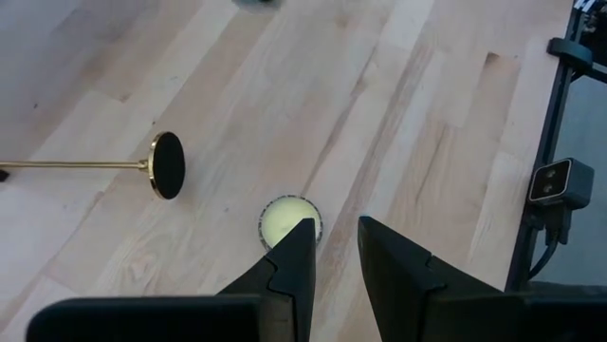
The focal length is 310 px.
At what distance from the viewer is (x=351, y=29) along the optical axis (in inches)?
16.42

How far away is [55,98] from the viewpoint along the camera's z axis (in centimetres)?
35.9

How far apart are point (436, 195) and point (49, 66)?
48.8 cm

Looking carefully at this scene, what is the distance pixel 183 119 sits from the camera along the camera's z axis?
35.9 centimetres

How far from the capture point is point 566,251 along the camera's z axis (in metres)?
0.329

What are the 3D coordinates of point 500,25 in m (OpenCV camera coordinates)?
(0.278, -0.214, 0.435)

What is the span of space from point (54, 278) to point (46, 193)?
0.298 feet

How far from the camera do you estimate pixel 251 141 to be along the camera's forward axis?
0.354m

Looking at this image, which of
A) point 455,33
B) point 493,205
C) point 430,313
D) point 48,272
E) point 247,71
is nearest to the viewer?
point 430,313

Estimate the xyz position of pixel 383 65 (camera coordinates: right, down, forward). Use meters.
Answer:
(0.101, -0.143, 0.400)

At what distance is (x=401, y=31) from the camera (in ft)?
1.381

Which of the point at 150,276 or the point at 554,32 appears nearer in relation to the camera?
the point at 150,276

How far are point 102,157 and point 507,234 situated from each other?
45.5 centimetres

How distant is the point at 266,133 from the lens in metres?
0.359

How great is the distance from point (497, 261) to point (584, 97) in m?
0.267

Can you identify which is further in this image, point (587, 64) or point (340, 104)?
point (587, 64)

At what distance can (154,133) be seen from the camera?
13.83 inches

